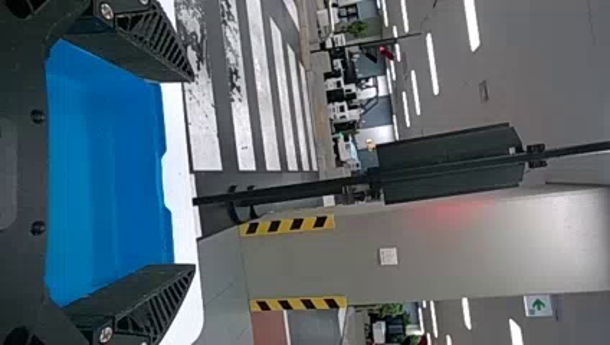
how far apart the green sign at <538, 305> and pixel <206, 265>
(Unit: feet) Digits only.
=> 10.1
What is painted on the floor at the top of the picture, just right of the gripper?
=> White crosswalk stripes
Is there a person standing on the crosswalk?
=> No, nobody is there.
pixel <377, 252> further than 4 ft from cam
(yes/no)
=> Yes.
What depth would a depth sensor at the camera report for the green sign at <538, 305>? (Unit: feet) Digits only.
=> 9.7
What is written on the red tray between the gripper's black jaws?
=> The tray-like surface between the black jaws is blue, not red, and no writing is visible on it.
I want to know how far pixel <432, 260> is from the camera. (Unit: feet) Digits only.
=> 7.5
